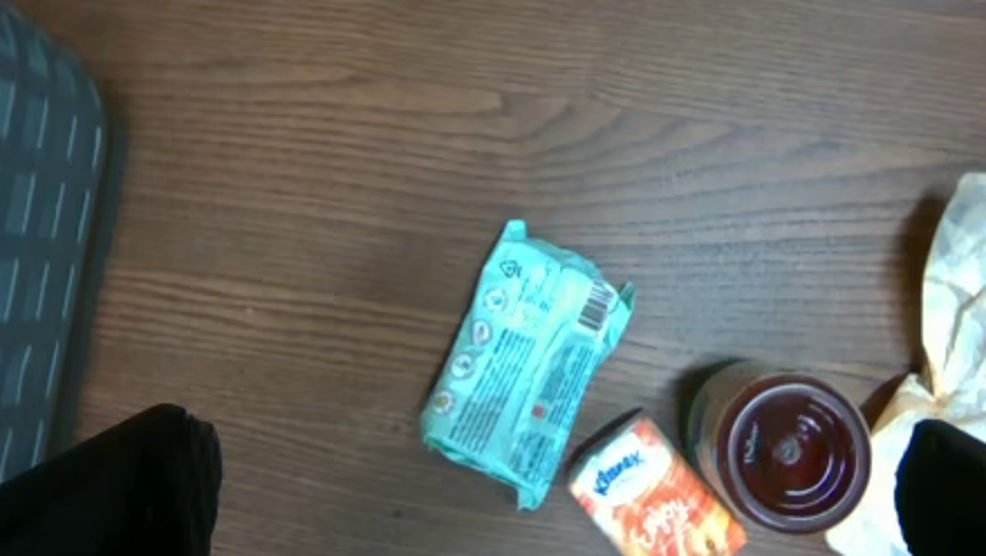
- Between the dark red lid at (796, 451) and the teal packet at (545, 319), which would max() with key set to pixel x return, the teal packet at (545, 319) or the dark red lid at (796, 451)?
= the dark red lid
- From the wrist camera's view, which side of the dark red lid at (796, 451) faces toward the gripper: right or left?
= left
